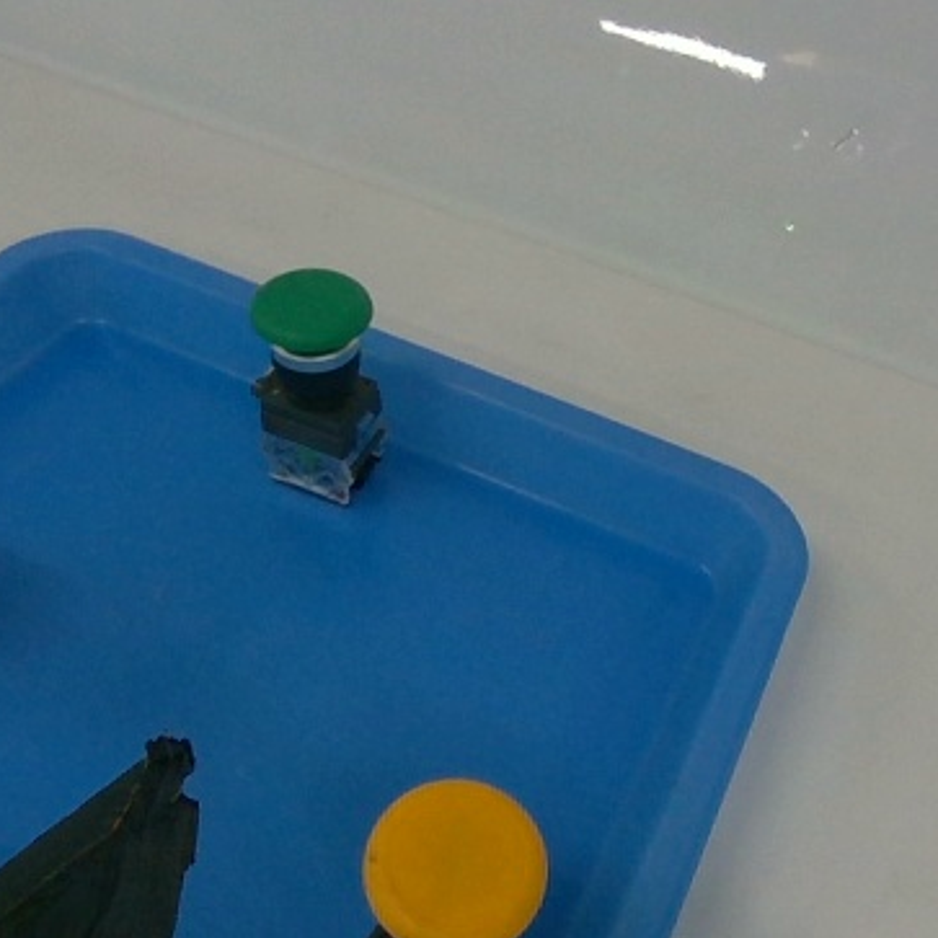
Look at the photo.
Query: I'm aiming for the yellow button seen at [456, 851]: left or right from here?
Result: Left
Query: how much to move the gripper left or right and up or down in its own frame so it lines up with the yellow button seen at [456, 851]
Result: 2.4 cm to the left / 9.1 cm down
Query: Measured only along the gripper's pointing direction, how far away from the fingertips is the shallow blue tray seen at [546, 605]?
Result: 22.0 cm
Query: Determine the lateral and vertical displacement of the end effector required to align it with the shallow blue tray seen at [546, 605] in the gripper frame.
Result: 0.4 cm to the left / 12.0 cm down
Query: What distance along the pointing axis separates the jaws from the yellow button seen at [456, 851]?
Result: 8.0 cm
